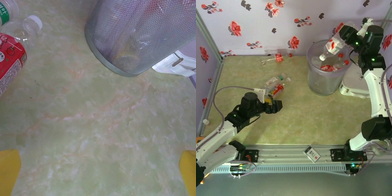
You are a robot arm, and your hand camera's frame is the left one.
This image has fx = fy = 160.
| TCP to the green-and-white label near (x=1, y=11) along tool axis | 22.2 cm |
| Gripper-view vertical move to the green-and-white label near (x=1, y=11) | up |
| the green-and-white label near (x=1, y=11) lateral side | left |
